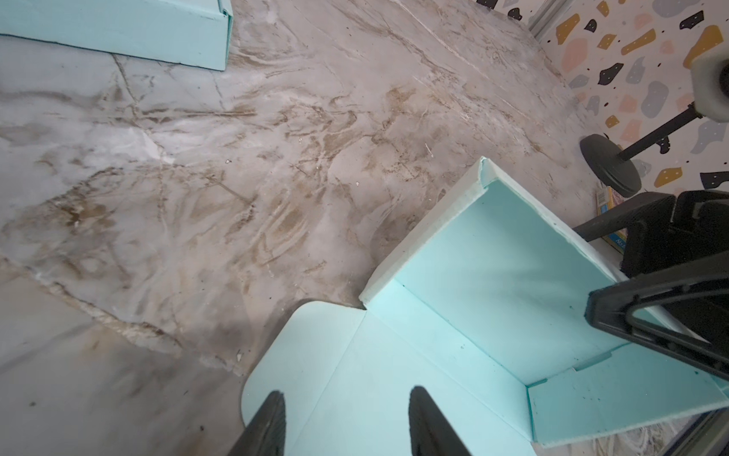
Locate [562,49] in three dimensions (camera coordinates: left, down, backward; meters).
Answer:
(-0.456, -0.387, -0.727)

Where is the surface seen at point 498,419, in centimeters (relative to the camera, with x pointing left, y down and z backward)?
(-9.4, 12.7, -20.5)

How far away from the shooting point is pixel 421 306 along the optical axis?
0.717 feet

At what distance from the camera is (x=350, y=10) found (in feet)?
1.27

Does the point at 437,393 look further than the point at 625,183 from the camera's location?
No

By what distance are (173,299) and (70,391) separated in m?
0.05

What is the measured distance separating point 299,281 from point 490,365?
0.516 feet

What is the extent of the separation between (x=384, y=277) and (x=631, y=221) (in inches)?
5.98

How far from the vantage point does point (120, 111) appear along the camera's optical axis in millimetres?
186

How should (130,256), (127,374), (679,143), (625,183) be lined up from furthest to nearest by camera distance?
(679,143) → (625,183) → (130,256) → (127,374)

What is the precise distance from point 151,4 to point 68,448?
240mm

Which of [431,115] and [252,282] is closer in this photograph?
[252,282]

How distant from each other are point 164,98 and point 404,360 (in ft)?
0.80

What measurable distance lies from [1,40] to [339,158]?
227mm

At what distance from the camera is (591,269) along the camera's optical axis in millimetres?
164

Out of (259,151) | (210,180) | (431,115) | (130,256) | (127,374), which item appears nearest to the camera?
(127,374)

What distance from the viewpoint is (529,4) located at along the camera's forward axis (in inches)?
28.18

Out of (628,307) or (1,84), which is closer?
(628,307)

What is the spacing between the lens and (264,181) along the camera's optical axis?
8.28 inches

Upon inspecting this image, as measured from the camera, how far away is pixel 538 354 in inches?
8.27

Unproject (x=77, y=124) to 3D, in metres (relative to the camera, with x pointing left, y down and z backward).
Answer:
(0.177, -0.060, -0.170)

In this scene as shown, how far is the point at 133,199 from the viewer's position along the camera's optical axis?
0.17 metres

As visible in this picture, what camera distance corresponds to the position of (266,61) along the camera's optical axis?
0.894 feet
